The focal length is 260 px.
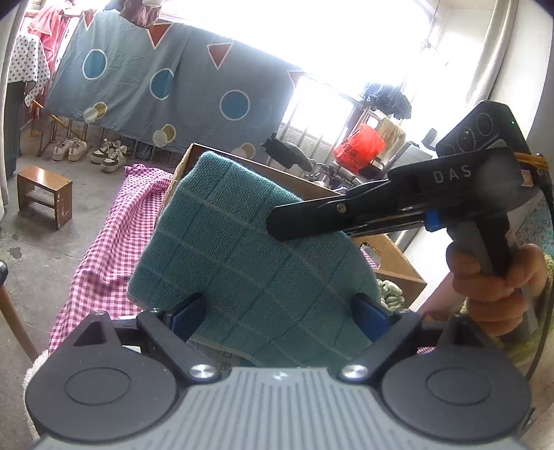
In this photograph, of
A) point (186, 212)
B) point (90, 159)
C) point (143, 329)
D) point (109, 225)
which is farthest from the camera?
point (90, 159)

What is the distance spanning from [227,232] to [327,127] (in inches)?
79.63

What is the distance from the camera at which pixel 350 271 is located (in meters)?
0.130

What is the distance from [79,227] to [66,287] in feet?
1.131

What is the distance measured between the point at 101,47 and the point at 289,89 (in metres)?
1.380

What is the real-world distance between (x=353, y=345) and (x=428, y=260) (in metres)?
1.142

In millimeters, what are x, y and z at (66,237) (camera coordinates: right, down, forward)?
(-869, 10, 793)

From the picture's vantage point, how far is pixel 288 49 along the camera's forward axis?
1600 mm

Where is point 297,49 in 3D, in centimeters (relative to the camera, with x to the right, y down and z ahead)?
(14.9, -142.8, 161.2)

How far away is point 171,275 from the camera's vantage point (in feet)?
0.433

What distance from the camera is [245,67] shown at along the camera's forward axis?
1.444m

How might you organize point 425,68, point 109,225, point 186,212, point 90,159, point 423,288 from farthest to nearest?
1. point 425,68
2. point 90,159
3. point 423,288
4. point 109,225
5. point 186,212

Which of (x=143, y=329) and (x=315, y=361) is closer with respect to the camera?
(x=143, y=329)

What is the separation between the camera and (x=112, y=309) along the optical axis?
0.228m

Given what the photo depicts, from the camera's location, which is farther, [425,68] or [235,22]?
[425,68]

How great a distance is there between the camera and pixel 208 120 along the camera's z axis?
1589mm

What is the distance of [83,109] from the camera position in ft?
4.045

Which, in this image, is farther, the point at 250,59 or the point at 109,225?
the point at 250,59

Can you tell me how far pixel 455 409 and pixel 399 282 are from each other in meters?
0.307

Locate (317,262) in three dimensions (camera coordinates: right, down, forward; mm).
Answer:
(19, 14, 127)

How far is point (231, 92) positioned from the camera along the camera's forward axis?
152.3 centimetres

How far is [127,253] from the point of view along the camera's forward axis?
303 millimetres

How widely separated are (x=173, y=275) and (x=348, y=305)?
0.096 m
